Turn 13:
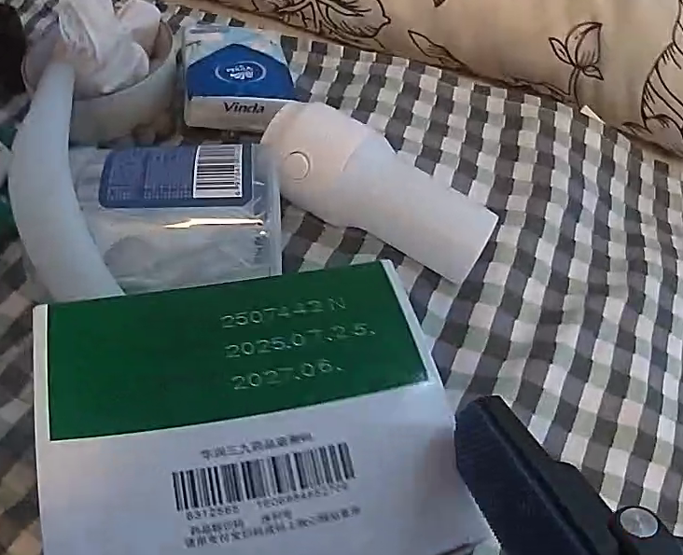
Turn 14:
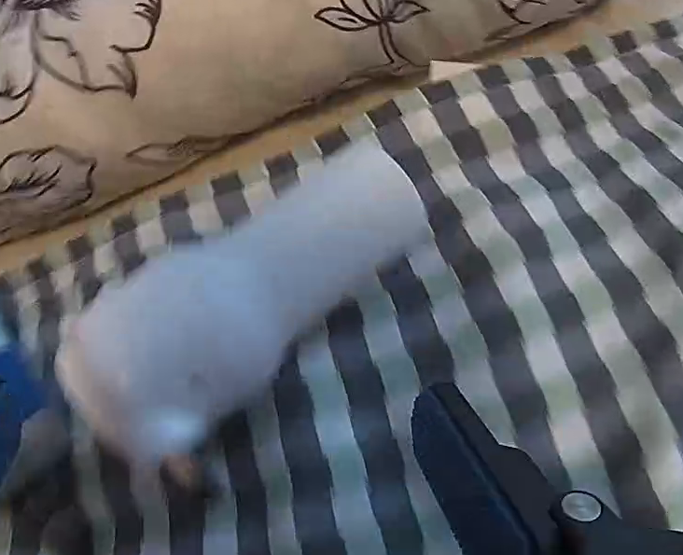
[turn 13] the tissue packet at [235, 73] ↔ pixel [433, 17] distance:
11.6 centimetres
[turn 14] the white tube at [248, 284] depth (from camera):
12.5 centimetres
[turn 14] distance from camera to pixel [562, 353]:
13.7 centimetres
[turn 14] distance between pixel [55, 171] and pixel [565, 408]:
17.4 centimetres
